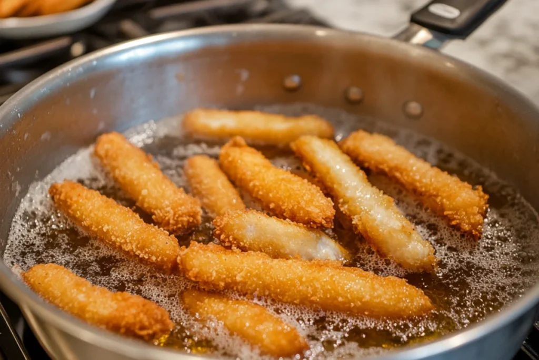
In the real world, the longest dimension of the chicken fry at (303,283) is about 0.122 m.
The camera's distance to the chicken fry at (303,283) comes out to 0.383 m.
